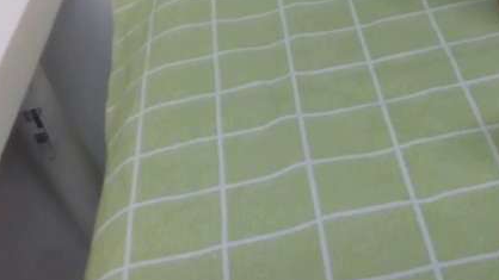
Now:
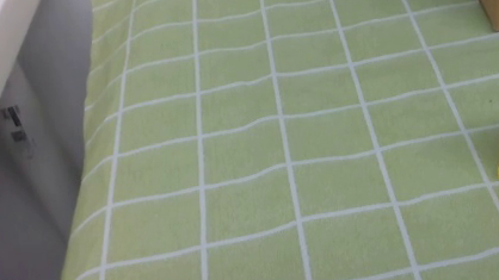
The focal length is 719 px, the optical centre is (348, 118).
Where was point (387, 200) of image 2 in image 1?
[407, 198]
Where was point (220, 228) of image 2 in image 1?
[240, 227]
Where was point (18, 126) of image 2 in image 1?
[41, 128]
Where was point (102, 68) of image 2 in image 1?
[122, 69]
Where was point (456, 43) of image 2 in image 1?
[475, 39]
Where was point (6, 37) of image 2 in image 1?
[29, 40]
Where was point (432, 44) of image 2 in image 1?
[451, 40]
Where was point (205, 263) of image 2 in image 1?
[227, 262]
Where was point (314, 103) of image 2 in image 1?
[333, 101]
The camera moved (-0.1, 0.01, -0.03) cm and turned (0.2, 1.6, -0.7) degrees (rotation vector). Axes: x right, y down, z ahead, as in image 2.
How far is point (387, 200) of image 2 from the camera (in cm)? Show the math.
Match in image 1: (407, 198)
Lens distortion: small
With the camera's turn undone = (407, 198) rotated by (-0.2, -1.6, 0.7) degrees = (386, 201)
Shift in x = 386 - 387 = -1 px, too small to triangulate
Estimated depth: about 37.3 cm
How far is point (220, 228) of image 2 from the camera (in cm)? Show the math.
Match in image 1: (240, 227)
Lens distortion: small
With the camera's turn undone = (240, 227) rotated by (-0.2, -1.6, 0.7) degrees = (218, 229)
Shift in x = 218 - 220 = -2 px, too small to triangulate
Estimated depth: about 37.3 cm
